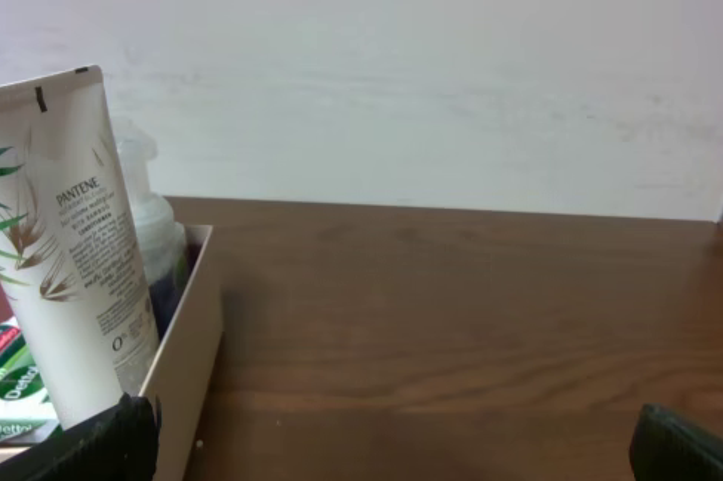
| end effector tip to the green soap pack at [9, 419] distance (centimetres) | 27.1 |
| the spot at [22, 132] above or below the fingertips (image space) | above |
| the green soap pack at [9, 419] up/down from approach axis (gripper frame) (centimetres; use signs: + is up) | -11.4 |
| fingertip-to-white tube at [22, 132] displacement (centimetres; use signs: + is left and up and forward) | 12.4, 4.5, 9.0 |
